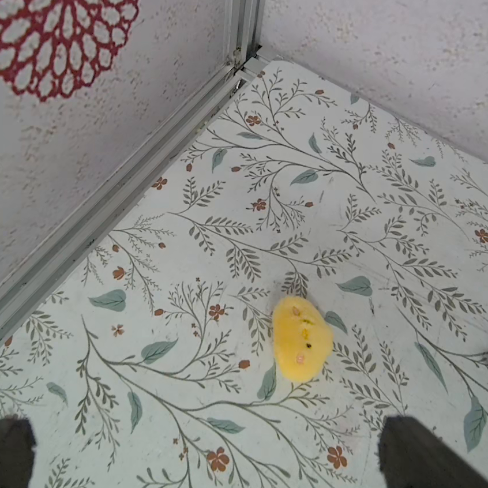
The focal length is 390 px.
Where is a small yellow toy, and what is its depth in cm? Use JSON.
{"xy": [302, 333], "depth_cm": 30.7}
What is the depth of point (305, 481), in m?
0.283
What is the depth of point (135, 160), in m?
0.475
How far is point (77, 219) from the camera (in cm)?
43.4
